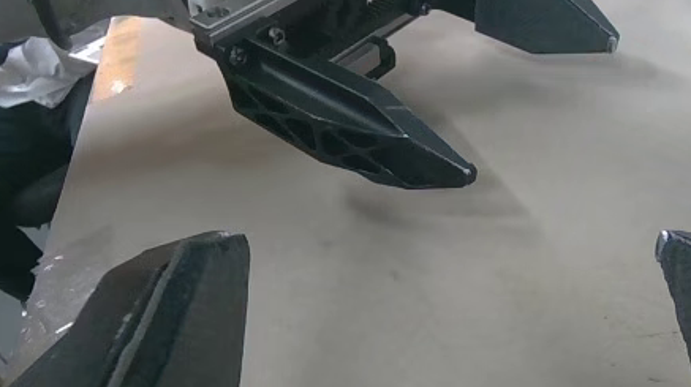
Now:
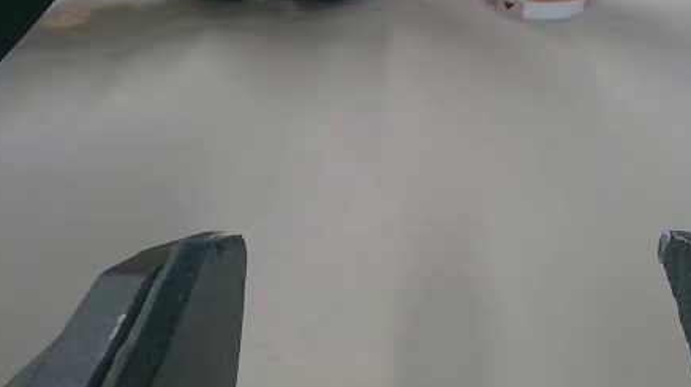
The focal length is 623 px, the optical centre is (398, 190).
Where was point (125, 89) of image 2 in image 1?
[200, 104]
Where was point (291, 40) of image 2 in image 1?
hidden
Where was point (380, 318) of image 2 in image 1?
[549, 127]
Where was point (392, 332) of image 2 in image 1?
[567, 129]
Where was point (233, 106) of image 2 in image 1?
hidden
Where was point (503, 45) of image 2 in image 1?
out of view
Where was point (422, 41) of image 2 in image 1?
out of view
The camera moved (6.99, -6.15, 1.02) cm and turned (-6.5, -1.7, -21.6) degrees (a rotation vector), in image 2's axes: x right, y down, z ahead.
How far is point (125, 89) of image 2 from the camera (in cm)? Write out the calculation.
Same point in image 1: (200, 104)
Lens distortion: small
Without the rotation = (200, 104) rotated by (6.5, 1.7, 21.6) degrees = (274, -32)
Parallax in x = 274 - 125 = 149 px
Pixels from centre = 274 - 398 = -124 px
Depth = (focal length · move right - pixels from centre · move ahead) / parallax = (623 · 6.99 - (-124) · 1.02) / 149 = (4354.77 - (-126.48)) / 149 = 4481.25 / 149 = 30.1 cm
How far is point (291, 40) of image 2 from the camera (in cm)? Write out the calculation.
Same point in image 1: hidden, so can't triangulate
Depth by eye ≈ 34.2 cm
